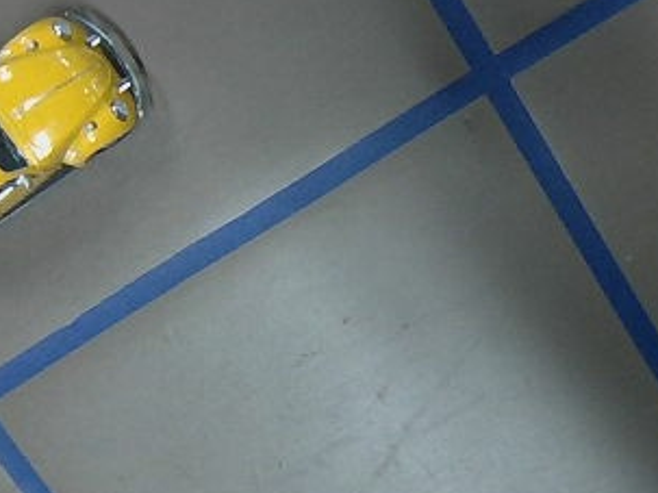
Operator: Report the depth value at the surface at (137, 53). Give it in centimeters. No need to be exact.
Robot: 38
Operator: Please compute the straight-line distance between the surface at (100, 261) and the surface at (565, 255). Give it in centimeters. No need to be exact.
Robot: 18
Operator: Tell me how far into the scene the surface at (55, 287) sits, measured from the camera. Give it in centimeters. No need to be exact.
Robot: 40
Operator: Give me the range from the camera to the surface at (496, 248). Give it in centimeters. No need to be exact.
Robot: 38
Operator: What is the depth value of the surface at (565, 255)? Give it in centimeters. No need to be exact.
Robot: 38
Operator: Estimate the true distance between the surface at (496, 248) and the surface at (155, 185). Give it in centimeters. No need to be exact.
Robot: 13
Operator: What's the depth to the surface at (155, 185)? Give it in centimeters. No need to be exact.
Robot: 39
